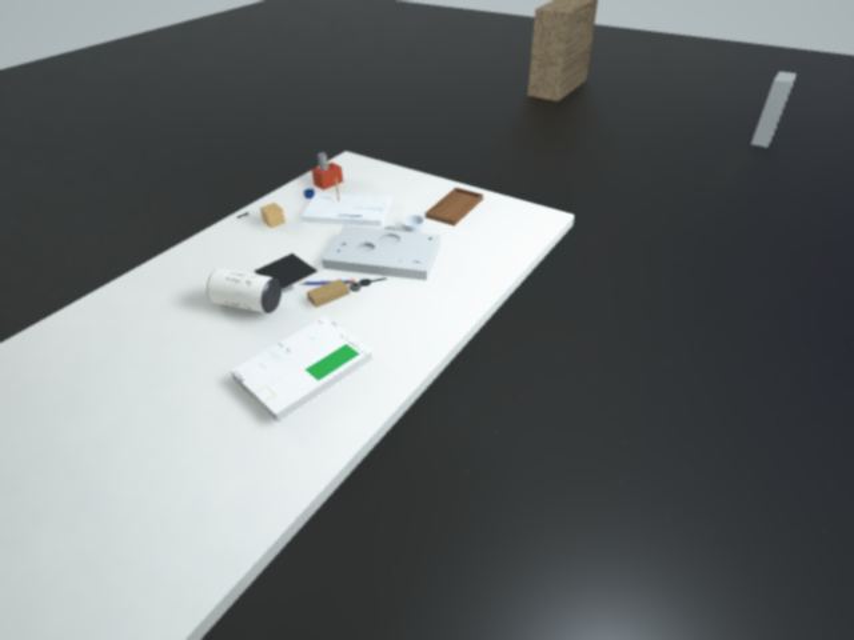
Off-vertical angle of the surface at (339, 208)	89 deg
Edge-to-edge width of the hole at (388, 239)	0.05 m
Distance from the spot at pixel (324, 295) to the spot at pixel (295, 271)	0.13 m
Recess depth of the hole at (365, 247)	0.01 m
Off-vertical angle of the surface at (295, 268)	90 deg
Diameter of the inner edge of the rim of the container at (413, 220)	0.05 m
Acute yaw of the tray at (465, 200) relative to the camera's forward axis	33 deg
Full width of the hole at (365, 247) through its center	0.04 m
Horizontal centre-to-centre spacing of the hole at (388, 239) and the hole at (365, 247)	0.05 m
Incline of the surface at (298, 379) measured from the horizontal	0 deg
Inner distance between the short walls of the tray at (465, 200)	0.14 m
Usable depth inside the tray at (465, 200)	0.01 m
